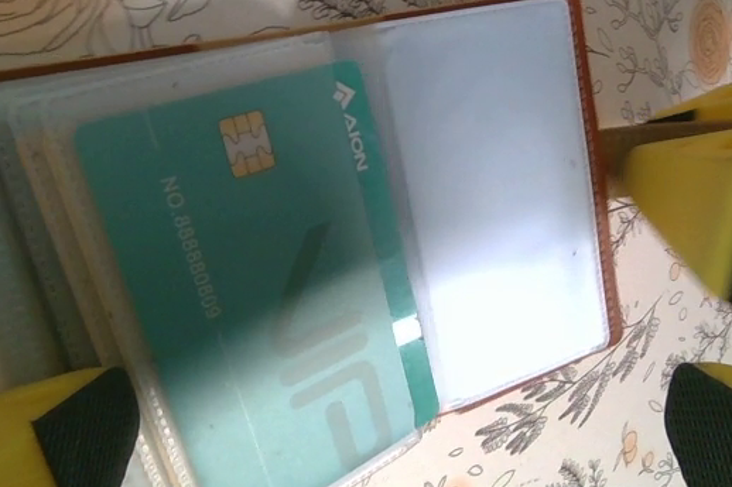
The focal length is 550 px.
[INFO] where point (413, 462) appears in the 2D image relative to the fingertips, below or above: below
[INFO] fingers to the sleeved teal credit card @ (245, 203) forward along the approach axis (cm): 2.1
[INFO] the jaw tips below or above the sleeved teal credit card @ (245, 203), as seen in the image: below
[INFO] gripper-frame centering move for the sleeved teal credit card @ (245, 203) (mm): left 28 and up 25
